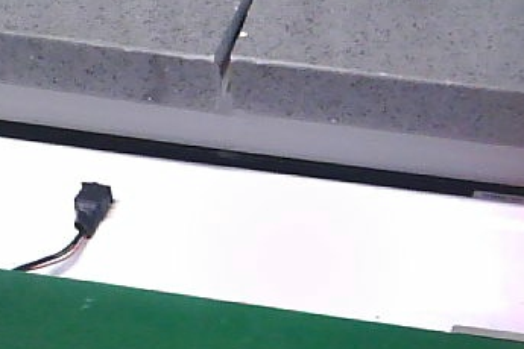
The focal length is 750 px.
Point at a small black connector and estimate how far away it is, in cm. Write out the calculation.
Pixel: (93, 201)
Edge pixels: (77, 229), (102, 185)
Size in the image = √((102 − 77)² + (229 − 185)²) = 51 px
True size ≈ 3.6 cm
Distance from the camera = focal length × true size / size in the image = 750 × 3.6 / 51 = 52.9 cm
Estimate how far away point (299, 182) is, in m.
0.53
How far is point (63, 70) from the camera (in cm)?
49.3
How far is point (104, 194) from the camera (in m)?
0.50
